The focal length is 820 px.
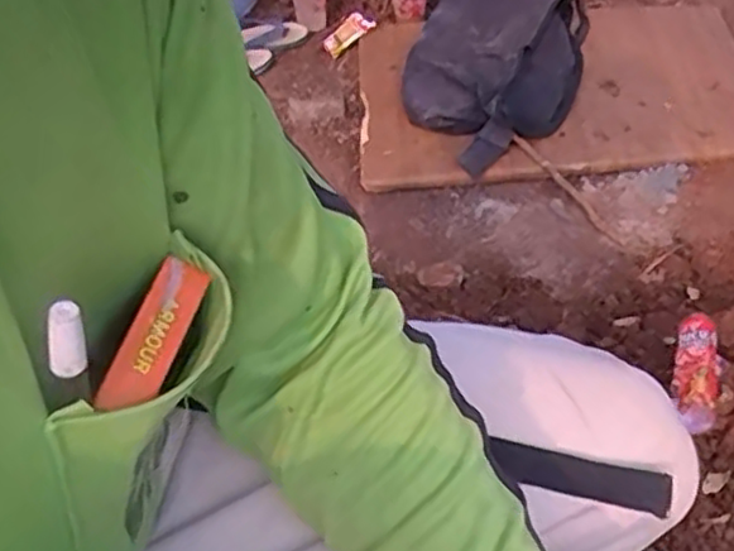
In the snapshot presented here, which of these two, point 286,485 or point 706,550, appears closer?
point 286,485

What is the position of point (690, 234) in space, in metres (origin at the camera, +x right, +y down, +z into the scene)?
(0.507, -0.064, 1.249)

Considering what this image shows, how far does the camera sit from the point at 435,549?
0.360m

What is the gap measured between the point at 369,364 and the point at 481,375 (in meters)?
0.150

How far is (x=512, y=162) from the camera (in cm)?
136.3

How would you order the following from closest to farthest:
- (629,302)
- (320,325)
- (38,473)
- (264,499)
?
(38,473), (320,325), (264,499), (629,302)

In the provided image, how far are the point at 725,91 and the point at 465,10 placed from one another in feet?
1.650

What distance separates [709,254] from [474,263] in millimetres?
355

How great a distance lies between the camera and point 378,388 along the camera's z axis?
14.56 inches

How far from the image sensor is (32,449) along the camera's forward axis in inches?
9.46

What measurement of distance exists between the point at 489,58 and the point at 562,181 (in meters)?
0.262

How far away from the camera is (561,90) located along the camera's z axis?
4.885 ft

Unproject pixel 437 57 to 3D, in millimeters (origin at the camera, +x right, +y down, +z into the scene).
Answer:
(124, -382, 1420)

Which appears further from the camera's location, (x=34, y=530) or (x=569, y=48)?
(x=569, y=48)

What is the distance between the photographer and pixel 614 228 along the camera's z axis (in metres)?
1.267

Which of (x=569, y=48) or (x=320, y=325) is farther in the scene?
(x=569, y=48)

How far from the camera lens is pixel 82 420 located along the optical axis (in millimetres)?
246

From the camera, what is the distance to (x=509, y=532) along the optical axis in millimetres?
359

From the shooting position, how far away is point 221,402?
38.4 cm

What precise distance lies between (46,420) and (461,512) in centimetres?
19.0

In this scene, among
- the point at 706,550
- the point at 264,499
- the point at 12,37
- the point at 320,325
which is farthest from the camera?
the point at 706,550

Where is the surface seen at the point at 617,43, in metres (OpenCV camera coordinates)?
(0.492, -0.457, 1.567)
